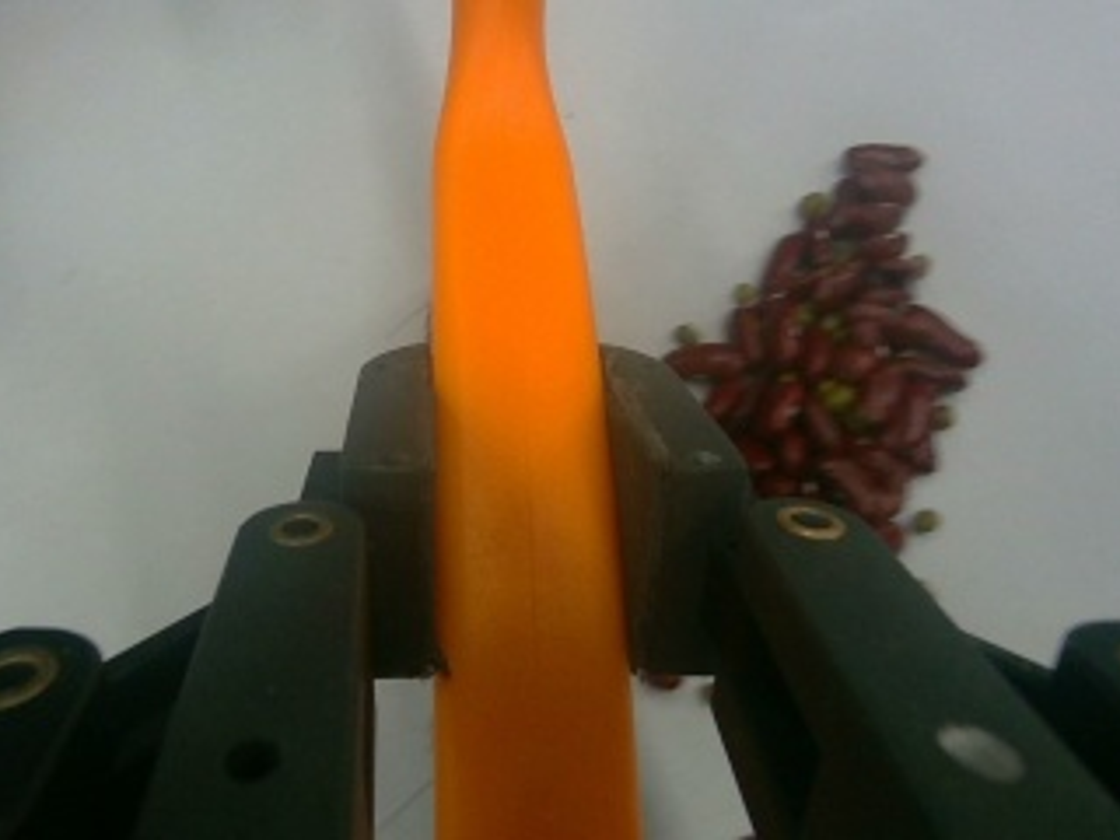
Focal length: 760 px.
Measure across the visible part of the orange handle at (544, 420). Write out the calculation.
Physical size ≈ 2.0 cm
Opposite edges: (439, 420), (603, 420)
Size in pixels = 603 - 439 = 164 px
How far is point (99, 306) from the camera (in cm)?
19.8
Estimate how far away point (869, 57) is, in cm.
18.9
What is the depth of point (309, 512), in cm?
7.8
